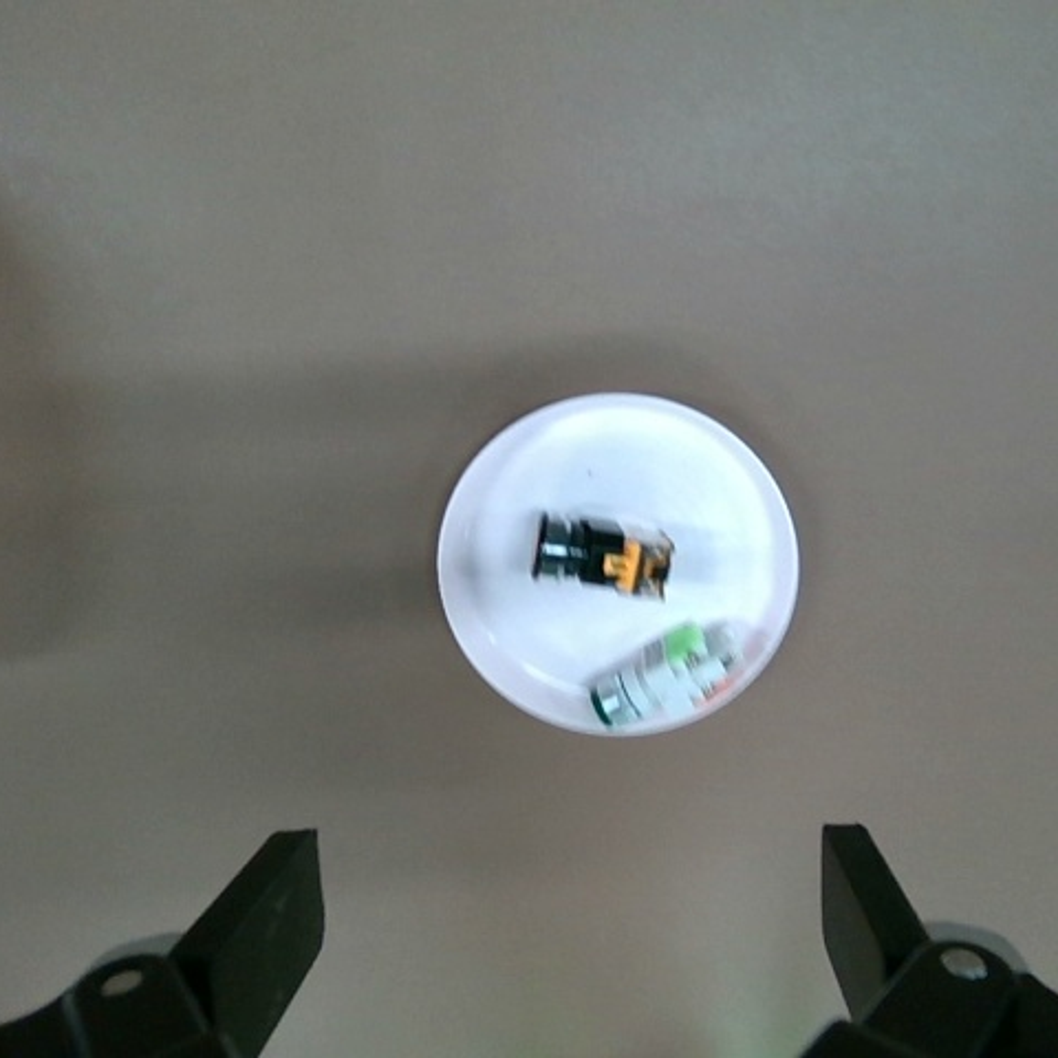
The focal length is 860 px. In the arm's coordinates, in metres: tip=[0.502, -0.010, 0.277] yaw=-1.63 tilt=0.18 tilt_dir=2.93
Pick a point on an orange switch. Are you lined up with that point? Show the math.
Orange switch: pixel (598, 556)
Going straight down, the gripper lands at: (614, 486)
Error right in the picture: about -0.007 m
Error up in the picture: about -0.026 m
Picture right, in the arm's axes = (cos(yaw), sin(yaw)) = (cos(-1.63), sin(-1.63)) = (-0.059, -0.998)
Picture up, in the arm's axes = (-sin(yaw), cos(yaw)) = (0.998, -0.059)
Move = error right * picture right + error up * picture up = -0.007 * (-0.059, -0.998) + (-0.026) * (0.998, -0.059) = (-0.026, 0.009) m
Goal = tip + move = (0.502, -0.010) + (-0.026, 0.009) = (0.476, -0.001) m
Distance to move = sqrt((-0.026)^2 + 0.009^2) = 0.028 m
Lined up (within 0.02 m)? 0.028 >= 0.02, so no
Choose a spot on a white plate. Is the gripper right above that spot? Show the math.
White plate: pixel (501, 605)
Going straight down, the gripper lands at: (614, 486)
Error right in the picture: about -0.062 m
Error up in the picture: about -0.065 m
Picture right, in the arm's axes = (cos(yaw), sin(yaw)) = (cos(-1.63), sin(-1.63)) = (-0.059, -0.998)
Picture up, in the arm's axes = (-sin(yaw), cos(yaw)) = (0.998, -0.059)
Move = error right * picture right + error up * picture up = -0.062 * (-0.059, -0.998) + (-0.065) * (0.998, -0.059) = (-0.061, 0.066) m
Goal = tip + move = (0.502, -0.010) + (-0.061, 0.066) = (0.441, 0.056) m
Distance to move = sqrt((-0.061)^2 + 0.066^2) = 0.090 m
Lined up (within 0.02 m)? 0.090 >= 0.02, so no
